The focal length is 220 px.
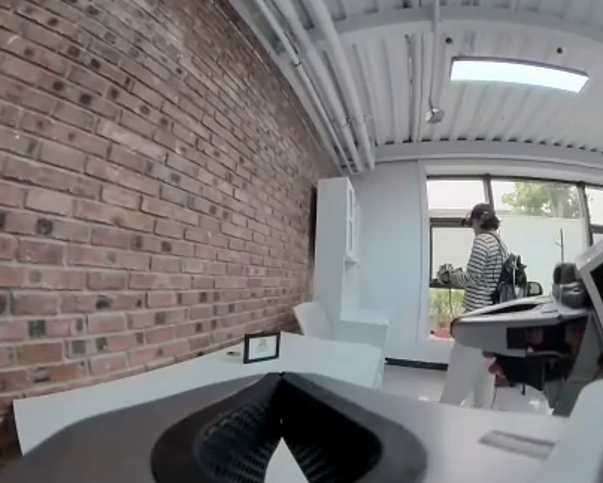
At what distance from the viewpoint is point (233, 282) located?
986mm

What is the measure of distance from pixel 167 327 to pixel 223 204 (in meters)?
0.545

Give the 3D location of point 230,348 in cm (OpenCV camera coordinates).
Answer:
(-30.6, 46.4, 88.2)

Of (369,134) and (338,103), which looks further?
(369,134)

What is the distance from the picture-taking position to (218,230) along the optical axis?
2.981 ft

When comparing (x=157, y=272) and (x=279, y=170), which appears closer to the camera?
(x=157, y=272)

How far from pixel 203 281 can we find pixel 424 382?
8.500 ft

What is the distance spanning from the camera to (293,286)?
1.623 m

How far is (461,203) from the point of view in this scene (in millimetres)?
2989

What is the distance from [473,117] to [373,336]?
110.16 inches

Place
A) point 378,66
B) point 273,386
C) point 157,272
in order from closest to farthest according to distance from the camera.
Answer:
1. point 273,386
2. point 157,272
3. point 378,66

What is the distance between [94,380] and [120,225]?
1.441ft

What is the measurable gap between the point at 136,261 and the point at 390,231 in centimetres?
297.1

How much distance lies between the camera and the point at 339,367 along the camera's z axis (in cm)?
78.7

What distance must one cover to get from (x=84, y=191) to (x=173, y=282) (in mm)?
397

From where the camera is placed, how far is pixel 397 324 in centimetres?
275.3

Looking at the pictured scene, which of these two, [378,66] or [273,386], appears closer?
[273,386]

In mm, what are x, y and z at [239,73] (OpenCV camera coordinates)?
(-310, -900, 1033)

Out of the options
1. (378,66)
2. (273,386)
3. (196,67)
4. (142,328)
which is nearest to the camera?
(273,386)

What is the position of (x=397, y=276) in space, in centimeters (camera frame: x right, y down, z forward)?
(128.4, 45.0, 286.6)

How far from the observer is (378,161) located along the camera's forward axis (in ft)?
10.431

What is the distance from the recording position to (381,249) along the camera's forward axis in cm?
298.6

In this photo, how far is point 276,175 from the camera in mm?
1404
